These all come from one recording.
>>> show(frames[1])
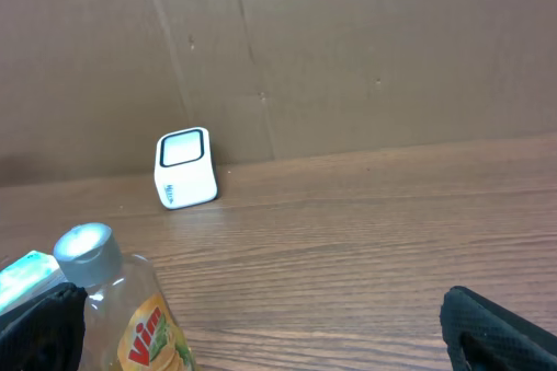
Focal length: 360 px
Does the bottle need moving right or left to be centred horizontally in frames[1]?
Right.
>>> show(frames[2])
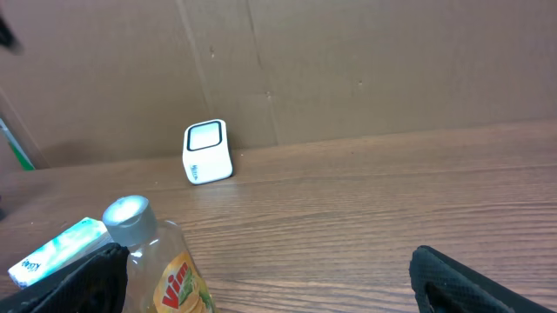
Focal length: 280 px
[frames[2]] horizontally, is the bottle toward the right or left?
Left.
